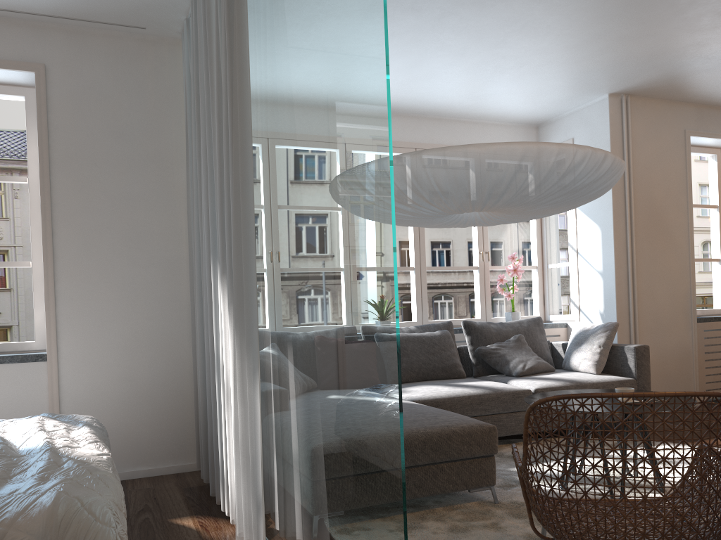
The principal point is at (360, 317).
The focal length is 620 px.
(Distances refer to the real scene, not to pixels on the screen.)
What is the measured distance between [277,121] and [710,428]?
1.76 meters

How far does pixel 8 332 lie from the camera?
180ft

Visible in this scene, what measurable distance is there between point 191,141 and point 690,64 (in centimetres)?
380

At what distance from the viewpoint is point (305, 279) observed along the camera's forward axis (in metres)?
2.05

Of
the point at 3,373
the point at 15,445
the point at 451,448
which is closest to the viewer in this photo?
the point at 15,445

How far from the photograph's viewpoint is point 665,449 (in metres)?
1.83

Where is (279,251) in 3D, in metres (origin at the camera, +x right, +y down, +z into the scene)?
(-0.31, -0.25, 2.34)

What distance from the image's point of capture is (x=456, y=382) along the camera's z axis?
14.9 ft

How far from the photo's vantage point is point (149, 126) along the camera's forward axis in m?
3.95

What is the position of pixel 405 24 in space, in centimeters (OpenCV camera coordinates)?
(29, -184, 393)

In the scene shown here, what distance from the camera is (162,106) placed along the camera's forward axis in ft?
13.1

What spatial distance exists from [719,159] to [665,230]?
129cm

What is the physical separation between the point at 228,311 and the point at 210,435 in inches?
35.8

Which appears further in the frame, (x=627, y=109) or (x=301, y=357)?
(x=627, y=109)

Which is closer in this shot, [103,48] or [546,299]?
[103,48]

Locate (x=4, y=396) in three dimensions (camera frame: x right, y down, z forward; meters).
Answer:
(-2.08, 0.46, 3.63)

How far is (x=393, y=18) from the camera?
12.6 ft

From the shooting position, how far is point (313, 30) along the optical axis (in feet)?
6.15

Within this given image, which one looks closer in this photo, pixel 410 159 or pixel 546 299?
pixel 410 159

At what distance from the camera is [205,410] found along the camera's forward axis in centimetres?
352

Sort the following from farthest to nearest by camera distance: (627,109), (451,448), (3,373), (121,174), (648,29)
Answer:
1. (627,109)
2. (648,29)
3. (121,174)
4. (3,373)
5. (451,448)

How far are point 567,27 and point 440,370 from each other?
8.27 feet

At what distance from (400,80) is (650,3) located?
182 cm
